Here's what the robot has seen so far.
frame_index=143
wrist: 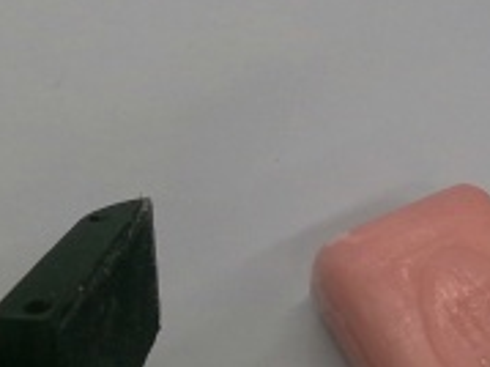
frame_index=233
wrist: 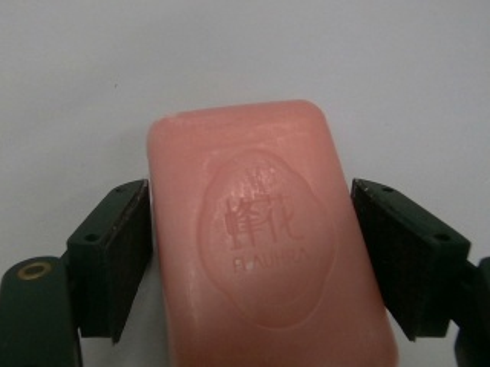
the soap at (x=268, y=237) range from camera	0.073 m
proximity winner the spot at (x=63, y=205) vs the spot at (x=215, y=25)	the spot at (x=63, y=205)
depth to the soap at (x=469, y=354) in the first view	0.128 m
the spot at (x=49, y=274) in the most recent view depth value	0.060 m
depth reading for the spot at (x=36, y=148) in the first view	0.194 m
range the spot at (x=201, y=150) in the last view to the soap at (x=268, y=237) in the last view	0.025 m
